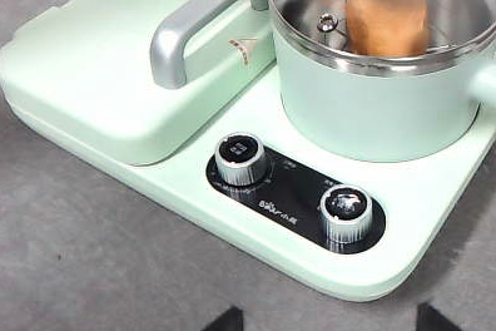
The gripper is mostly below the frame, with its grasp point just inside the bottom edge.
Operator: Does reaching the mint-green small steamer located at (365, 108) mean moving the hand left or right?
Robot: right
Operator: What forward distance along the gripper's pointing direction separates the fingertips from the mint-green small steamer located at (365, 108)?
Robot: 245 millimetres
